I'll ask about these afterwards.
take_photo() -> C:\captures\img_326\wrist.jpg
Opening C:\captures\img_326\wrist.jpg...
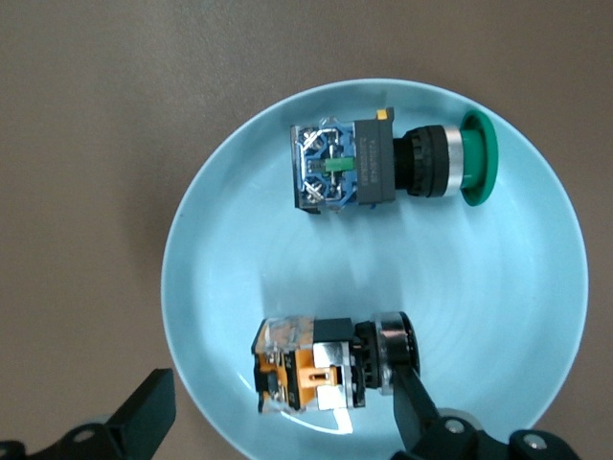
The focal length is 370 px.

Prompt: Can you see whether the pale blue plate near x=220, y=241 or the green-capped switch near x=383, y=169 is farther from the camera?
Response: the pale blue plate

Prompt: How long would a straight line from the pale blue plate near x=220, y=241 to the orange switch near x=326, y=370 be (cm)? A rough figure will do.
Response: 8 cm

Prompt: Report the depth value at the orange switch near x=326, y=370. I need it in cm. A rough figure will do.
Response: 15 cm

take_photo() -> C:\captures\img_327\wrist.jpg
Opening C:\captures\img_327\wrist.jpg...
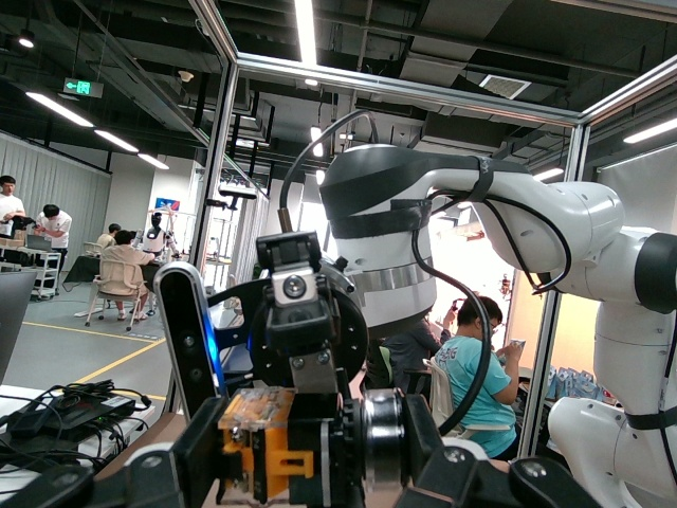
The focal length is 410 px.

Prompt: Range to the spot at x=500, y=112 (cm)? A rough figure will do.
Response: 132 cm

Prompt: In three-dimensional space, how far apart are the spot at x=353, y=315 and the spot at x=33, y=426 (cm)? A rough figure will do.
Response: 114 cm

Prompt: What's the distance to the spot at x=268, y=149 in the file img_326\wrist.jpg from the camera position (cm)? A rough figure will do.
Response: 17 cm

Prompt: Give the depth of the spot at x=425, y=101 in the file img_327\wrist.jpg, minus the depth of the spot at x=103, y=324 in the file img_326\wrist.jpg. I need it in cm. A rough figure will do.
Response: 115 cm

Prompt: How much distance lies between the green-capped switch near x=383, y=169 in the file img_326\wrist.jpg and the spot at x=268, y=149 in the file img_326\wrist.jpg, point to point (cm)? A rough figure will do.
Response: 5 cm

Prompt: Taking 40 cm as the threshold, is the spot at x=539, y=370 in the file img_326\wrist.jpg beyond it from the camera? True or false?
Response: false

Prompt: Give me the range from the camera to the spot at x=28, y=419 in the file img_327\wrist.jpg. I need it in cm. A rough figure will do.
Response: 98 cm

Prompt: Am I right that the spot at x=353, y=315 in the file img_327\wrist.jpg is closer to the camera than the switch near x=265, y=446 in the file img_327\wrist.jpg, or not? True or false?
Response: false

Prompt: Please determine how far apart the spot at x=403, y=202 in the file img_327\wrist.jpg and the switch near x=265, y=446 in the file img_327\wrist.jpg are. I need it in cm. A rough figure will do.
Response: 28 cm

